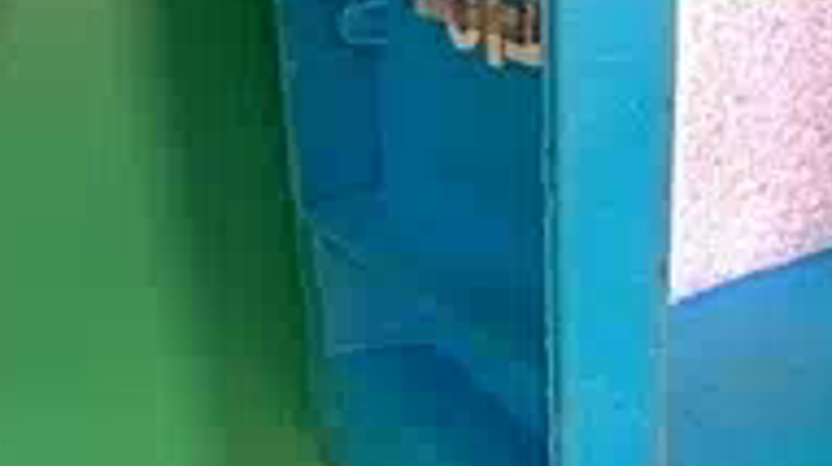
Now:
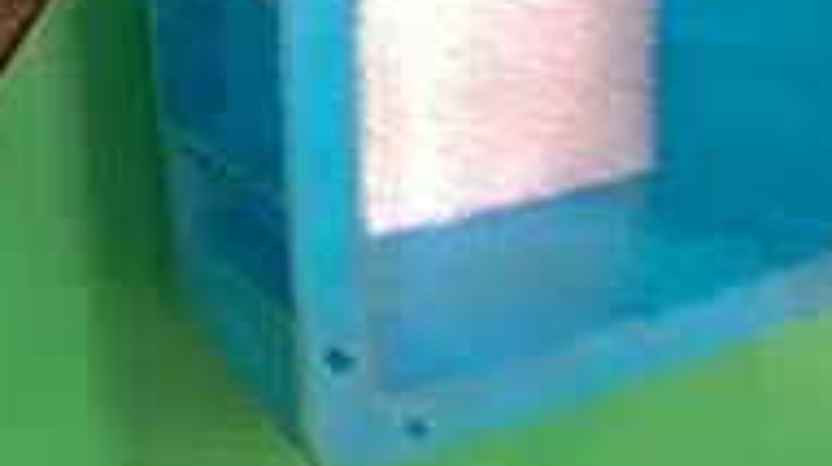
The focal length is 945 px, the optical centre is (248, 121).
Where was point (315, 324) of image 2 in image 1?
out of view
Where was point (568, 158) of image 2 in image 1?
[808, 215]
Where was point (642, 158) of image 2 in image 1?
out of view
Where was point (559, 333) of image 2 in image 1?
out of view
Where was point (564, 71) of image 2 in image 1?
[806, 101]
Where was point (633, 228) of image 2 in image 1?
out of view
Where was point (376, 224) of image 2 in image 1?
hidden
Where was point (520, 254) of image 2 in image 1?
[777, 362]
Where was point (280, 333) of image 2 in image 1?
out of view
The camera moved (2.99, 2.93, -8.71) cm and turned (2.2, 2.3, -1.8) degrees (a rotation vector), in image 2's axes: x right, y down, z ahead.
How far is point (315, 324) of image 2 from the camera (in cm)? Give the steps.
Match in image 1: out of view, so can't triangulate
Estimated depth ~ 23.4 cm
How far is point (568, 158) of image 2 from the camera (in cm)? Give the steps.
Match in image 1: (808, 215)
Lens distortion: small
Corrected for the turn = (808, 215) rotated by (-2.2, -2.3, 1.8) degrees = (757, 266)
Parallax in x = 757 - 568 = 189 px
Pixels from centre = 757 - 248 = 509 px
Depth = (focal length * move right - pixels from centre * move ahead) / parallax = (945 * 2.99 - 509 * (-8.71)) / 189 = (2825.55 - (-4433.39)) / 189 = 7258.94 / 189 = 38.4 cm
